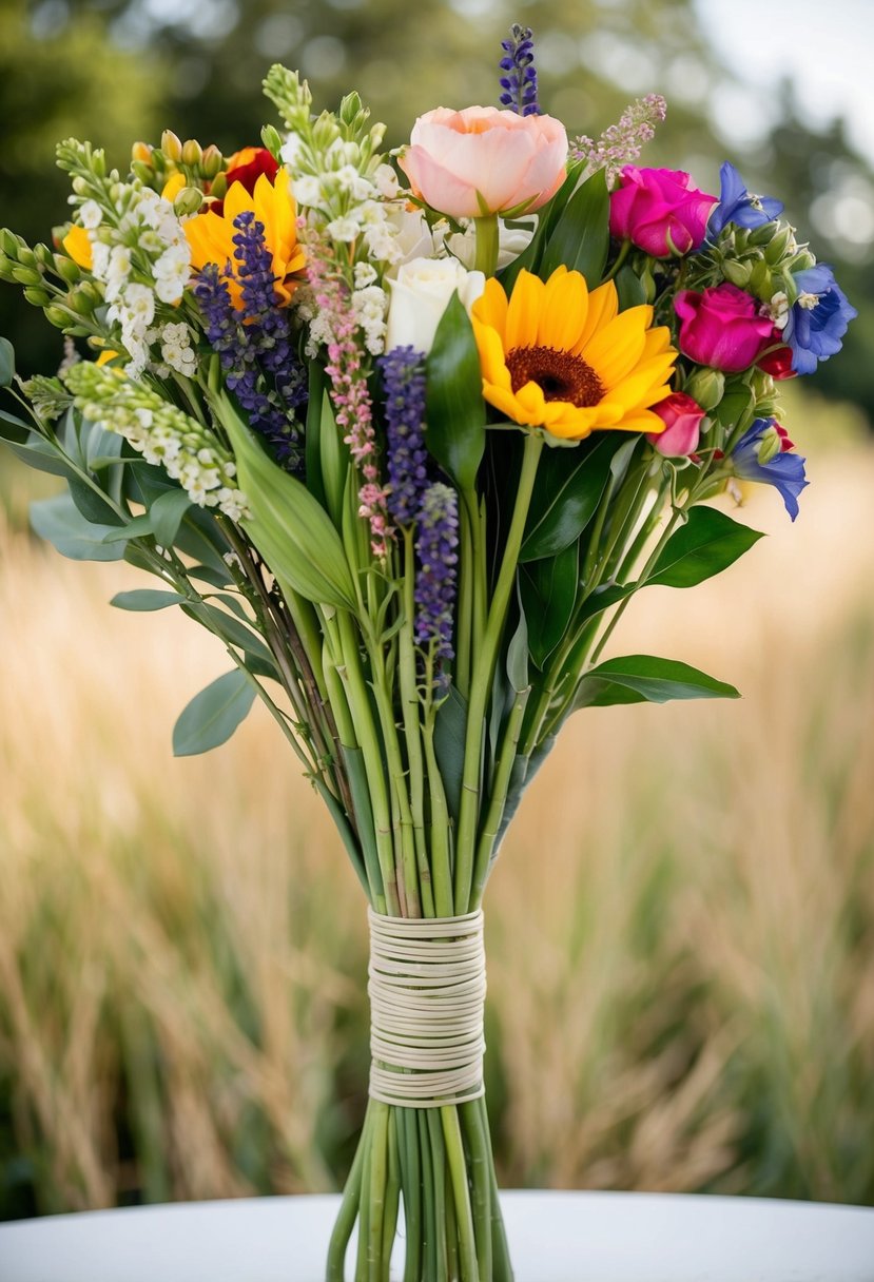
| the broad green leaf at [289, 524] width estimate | 4.1 centimeters |
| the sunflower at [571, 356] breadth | 11.2 centimeters |
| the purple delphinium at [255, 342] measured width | 4.0 centimeters |
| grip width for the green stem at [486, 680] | 0.9 centimeters |
